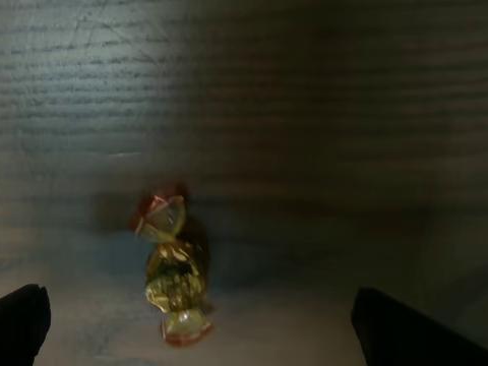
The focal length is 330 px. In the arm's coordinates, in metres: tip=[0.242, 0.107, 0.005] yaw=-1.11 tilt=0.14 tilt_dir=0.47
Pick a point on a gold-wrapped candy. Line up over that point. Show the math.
Gold-wrapped candy: pixel (162, 223)
Spot straight below the gripper: (206, 266)
Gap right in the picture: about -0.015 m
Gap up in the picture: about 0.015 m
Picture right, in the arm's axes = (cos(yaw), sin(yaw)) = (cos(-1.11), sin(-1.11)) = (0.445, -0.896)
Picture up, in the arm's axes = (-sin(yaw), cos(yaw)) = (0.896, 0.445)
Move = gap right * picture right + gap up * picture up = -0.015 * (0.445, -0.896) + 0.015 * (0.896, 0.445) = (0.007, 0.020) m
New position = tip + move = (0.242, 0.107) + (0.007, 0.020) = (0.249, 0.127) m
Distance to move = sqrt(0.007^2 + 0.020^2) = 0.021 m
Lined up already (within 0.02 m)? 0.021 >= 0.02, so no
